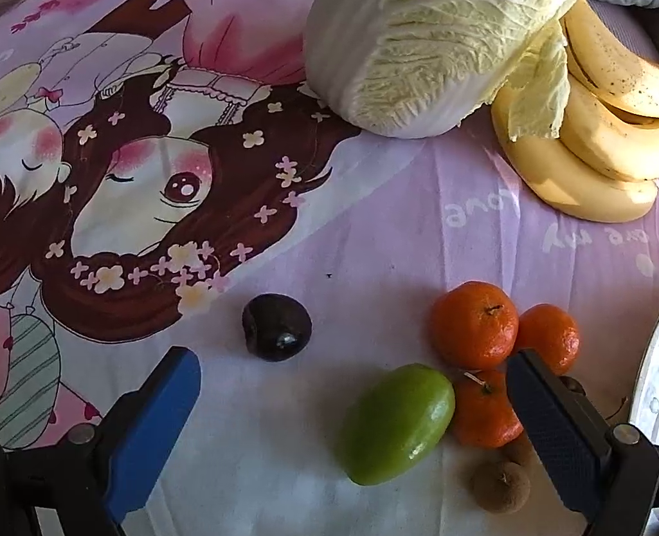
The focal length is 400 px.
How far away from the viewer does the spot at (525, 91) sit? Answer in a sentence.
I'd say 151 mm.
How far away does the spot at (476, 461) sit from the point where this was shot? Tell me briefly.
Close to 160 mm.
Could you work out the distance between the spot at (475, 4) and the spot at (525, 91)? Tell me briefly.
Around 51 mm.
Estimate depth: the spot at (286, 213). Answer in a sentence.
The depth is 201 mm.
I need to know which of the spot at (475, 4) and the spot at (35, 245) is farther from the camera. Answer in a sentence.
The spot at (35, 245) is farther.
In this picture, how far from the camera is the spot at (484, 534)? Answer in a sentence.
Its depth is about 145 mm.
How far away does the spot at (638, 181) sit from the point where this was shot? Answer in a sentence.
It's roughly 194 mm from the lens.
